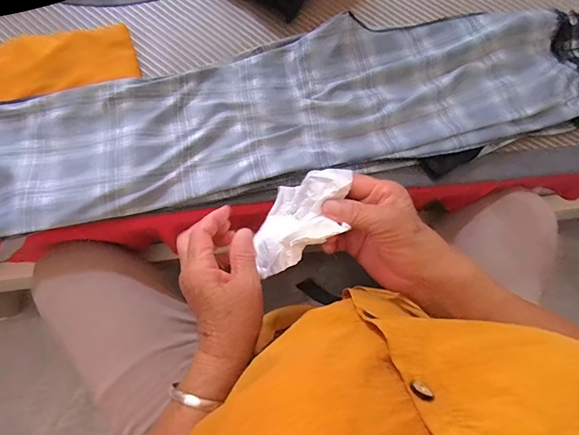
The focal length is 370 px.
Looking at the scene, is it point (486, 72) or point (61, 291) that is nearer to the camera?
point (61, 291)

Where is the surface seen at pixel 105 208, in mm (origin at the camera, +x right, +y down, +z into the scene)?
(-213, -10, 415)

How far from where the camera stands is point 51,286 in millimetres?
439

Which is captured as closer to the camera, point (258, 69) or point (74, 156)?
point (74, 156)

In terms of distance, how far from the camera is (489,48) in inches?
20.19

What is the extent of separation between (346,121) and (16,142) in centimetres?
41.2

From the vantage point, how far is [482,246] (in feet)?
1.672

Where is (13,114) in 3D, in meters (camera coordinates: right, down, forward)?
(-0.340, -0.126, 0.426)

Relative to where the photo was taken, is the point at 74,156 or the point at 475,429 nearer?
the point at 475,429

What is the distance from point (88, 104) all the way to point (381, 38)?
0.414 metres

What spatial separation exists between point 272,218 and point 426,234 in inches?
6.40

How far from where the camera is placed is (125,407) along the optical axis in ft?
1.383

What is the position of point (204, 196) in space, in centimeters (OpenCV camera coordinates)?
(-10.5, -2.6, 44.8)

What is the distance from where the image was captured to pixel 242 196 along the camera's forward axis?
463 millimetres

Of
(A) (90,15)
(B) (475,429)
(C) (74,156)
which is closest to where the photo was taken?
(B) (475,429)

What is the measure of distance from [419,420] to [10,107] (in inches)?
20.63

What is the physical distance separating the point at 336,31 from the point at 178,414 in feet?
1.584

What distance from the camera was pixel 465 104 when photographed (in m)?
0.513

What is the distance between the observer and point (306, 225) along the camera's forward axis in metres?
0.338

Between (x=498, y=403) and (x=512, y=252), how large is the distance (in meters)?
0.337

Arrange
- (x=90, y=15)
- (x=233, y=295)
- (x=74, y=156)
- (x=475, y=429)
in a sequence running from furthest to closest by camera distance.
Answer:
1. (x=90, y=15)
2. (x=74, y=156)
3. (x=233, y=295)
4. (x=475, y=429)

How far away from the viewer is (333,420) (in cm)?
20.4

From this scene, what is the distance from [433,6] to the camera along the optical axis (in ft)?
2.498
